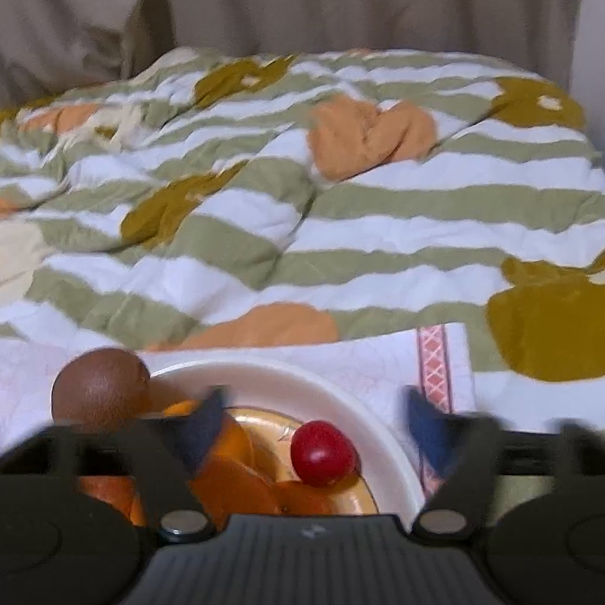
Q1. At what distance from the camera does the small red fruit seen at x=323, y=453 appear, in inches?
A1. 7.6 in.

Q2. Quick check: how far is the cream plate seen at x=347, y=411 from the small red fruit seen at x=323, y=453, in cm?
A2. 2.4 cm.

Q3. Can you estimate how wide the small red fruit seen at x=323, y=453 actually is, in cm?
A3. 3.3 cm.

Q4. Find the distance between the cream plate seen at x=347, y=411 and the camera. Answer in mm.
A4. 206 mm.

